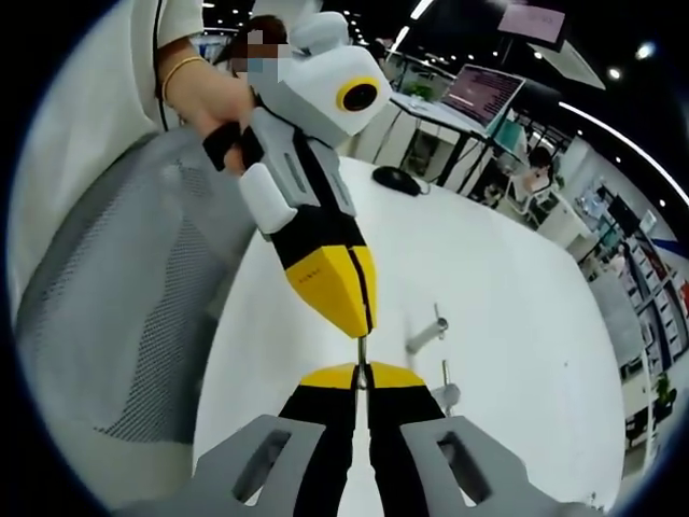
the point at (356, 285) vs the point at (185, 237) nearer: point at (356, 285)
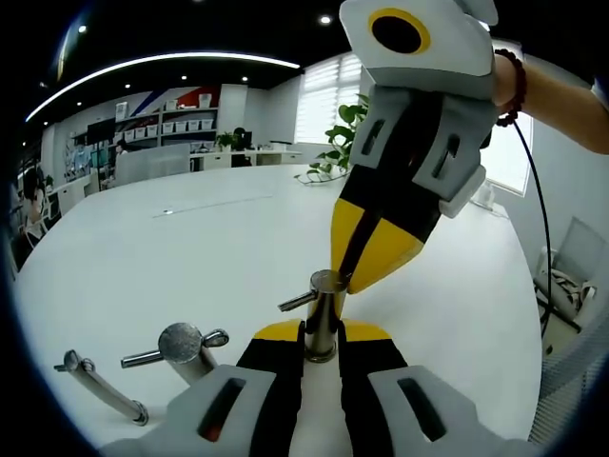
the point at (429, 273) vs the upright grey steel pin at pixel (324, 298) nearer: upright grey steel pin at pixel (324, 298)
